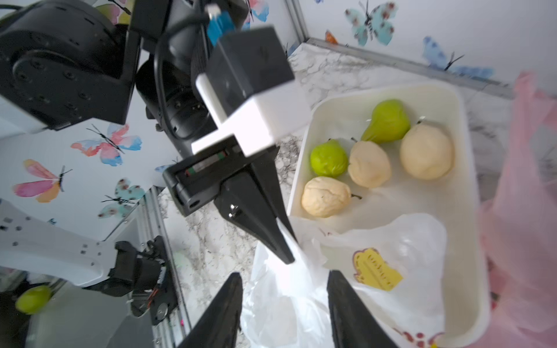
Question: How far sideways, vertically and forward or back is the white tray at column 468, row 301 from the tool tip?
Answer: 8.4 inches to the right; 5.2 inches down; 3.0 inches forward.

